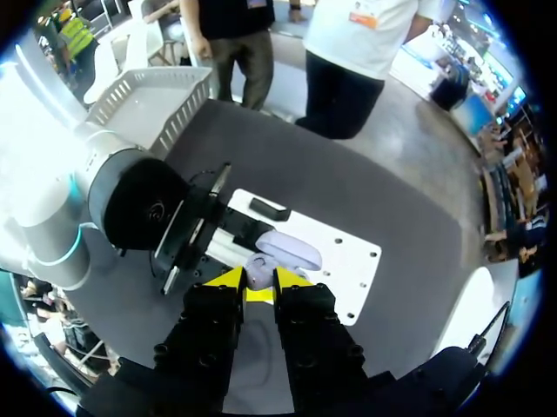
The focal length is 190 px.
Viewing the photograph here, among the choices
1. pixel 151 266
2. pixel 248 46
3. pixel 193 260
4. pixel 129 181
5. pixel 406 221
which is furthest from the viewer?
pixel 248 46

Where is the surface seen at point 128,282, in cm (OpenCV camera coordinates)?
(-27.2, 15.6, 25.8)

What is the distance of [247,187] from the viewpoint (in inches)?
12.71

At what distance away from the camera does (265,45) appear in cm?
63.7

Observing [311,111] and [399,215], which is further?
[311,111]

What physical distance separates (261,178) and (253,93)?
856 millimetres

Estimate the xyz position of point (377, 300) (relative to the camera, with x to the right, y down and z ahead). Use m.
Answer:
(0.212, 0.189, 0.275)

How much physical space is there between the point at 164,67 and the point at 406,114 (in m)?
2.08

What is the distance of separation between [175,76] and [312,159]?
40.8 centimetres

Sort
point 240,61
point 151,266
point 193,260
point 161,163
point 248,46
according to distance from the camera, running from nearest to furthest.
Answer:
point 161,163, point 193,260, point 151,266, point 248,46, point 240,61

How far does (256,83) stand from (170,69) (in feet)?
2.13

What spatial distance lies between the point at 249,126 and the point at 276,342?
1.375 ft

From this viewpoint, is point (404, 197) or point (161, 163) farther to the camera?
point (404, 197)

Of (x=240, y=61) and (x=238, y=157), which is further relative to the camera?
(x=240, y=61)

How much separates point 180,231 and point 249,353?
0.27m

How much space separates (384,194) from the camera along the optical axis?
336 millimetres

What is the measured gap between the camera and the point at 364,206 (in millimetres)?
325

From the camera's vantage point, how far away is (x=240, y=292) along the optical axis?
8.7 centimetres

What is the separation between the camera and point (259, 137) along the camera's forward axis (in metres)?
0.35

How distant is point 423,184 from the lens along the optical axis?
1.13 meters

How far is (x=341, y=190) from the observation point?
33.1 centimetres

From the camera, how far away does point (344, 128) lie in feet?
2.30

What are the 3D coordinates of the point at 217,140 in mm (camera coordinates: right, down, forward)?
(-101, -126, 346)
